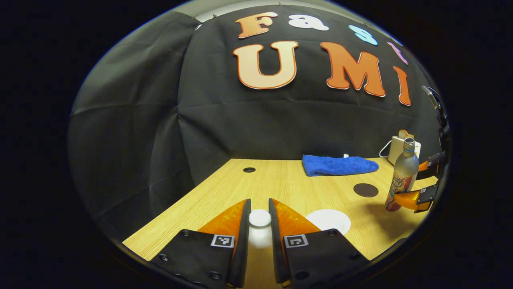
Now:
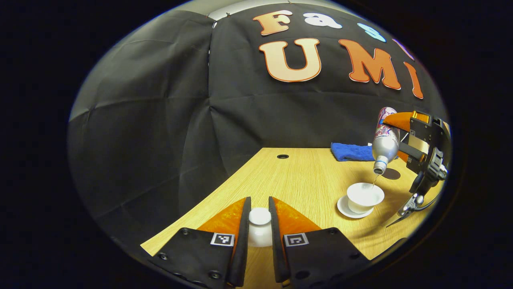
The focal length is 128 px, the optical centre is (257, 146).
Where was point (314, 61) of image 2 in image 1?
[288, 66]
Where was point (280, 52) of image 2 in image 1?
[254, 56]
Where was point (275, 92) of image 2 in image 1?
[244, 100]
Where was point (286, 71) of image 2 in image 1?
[257, 77]
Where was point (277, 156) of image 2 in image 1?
[243, 169]
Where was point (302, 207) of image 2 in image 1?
hidden
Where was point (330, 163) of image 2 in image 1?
[299, 178]
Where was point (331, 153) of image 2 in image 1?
[302, 166]
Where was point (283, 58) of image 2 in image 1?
[256, 62]
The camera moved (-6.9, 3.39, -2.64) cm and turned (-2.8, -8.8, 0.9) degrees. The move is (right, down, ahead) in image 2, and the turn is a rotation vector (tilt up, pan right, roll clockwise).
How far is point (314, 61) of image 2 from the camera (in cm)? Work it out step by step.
Same point in image 1: (288, 66)
Lens distortion: too large to triangulate
Depth ≈ 46.4 cm
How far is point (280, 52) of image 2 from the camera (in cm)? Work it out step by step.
Same point in image 1: (254, 56)
Lens distortion: too large to triangulate
Depth ≈ 50.6 cm
